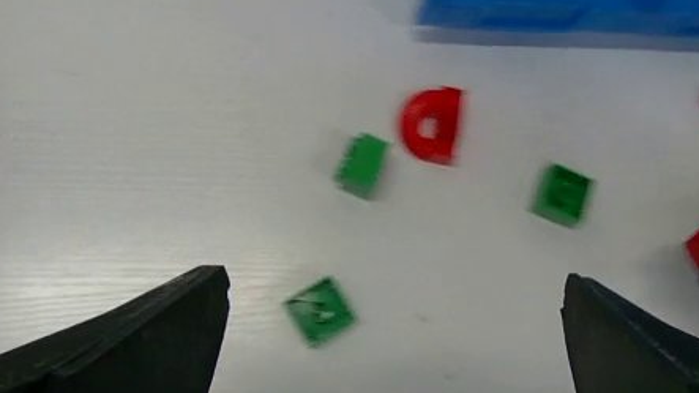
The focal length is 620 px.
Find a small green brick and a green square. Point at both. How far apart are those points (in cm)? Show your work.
Small green brick: pixel (358, 174), depth ≈ 37.2 cm
Green square: pixel (319, 311), depth ≈ 36.9 cm
Difference across the image ≈ 8.5 cm
Depth difference = 37.2 - 36.9 = 0.3 cm
Straight-line distance = √(difference across the image² + depth difference²) = √(8.5² + 0.3²) = 8.5 cm
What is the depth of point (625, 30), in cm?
44.5
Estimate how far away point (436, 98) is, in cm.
40.5
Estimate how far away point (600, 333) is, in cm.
11.8
